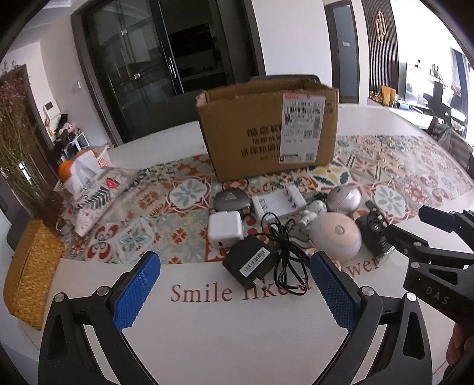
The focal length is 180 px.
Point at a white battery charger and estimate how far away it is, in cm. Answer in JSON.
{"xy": [278, 204], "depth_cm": 27.7}
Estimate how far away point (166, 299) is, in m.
0.205
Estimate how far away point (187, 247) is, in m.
0.261
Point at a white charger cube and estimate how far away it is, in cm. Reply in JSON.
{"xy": [225, 228], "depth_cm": 23.8}
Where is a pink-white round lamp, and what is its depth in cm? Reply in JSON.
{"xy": [337, 234], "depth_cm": 18.7}
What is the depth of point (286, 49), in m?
1.029
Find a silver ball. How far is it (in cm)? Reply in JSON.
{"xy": [343, 198], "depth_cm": 23.3}
